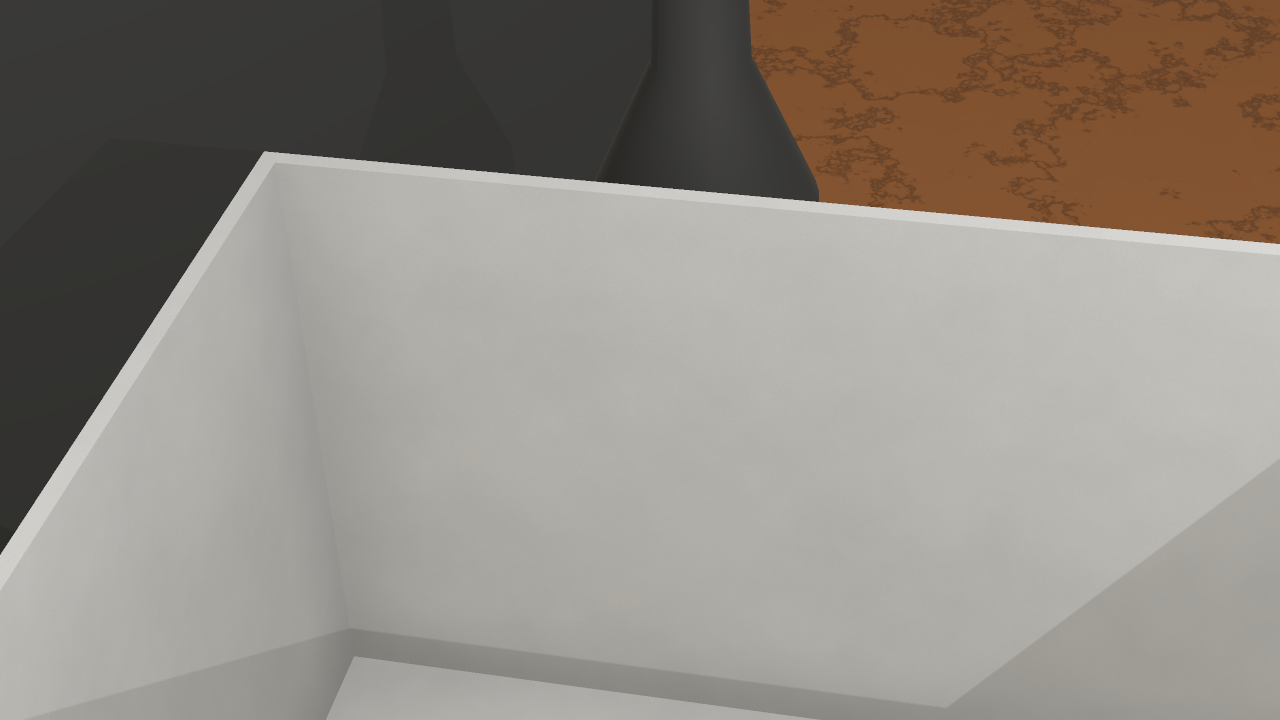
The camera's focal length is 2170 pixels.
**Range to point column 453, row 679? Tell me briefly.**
The estimated depth of point column 453, row 679 from the camera is 79.8 cm.

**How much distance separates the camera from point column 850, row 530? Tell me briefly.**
The estimated depth of point column 850, row 530 from the camera is 71.8 cm.

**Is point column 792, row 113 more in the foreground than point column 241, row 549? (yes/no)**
No

